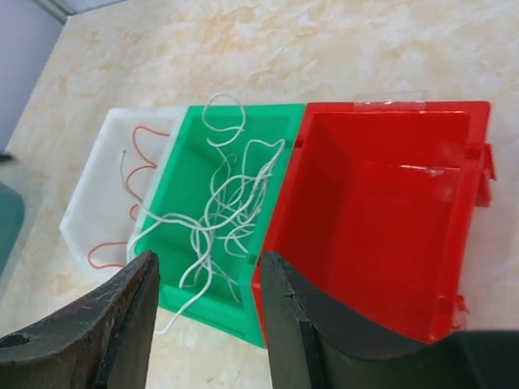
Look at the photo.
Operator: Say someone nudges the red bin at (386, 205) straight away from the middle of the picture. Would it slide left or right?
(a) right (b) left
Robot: (a) right
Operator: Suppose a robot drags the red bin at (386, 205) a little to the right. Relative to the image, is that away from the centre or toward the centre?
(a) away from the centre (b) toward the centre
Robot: (a) away from the centre
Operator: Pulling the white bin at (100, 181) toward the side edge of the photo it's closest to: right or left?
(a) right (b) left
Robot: (b) left
